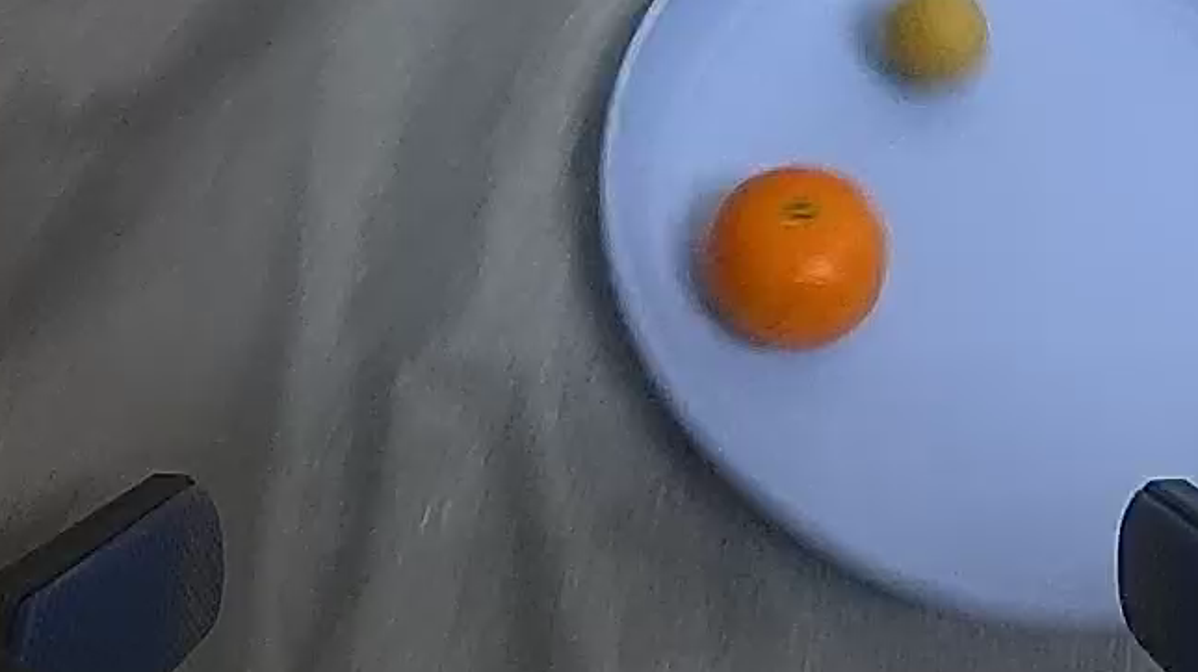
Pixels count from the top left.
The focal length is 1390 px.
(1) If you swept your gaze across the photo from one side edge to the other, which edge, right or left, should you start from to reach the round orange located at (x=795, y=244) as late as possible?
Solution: Left
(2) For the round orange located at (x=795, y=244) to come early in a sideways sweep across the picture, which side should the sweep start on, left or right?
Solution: Right
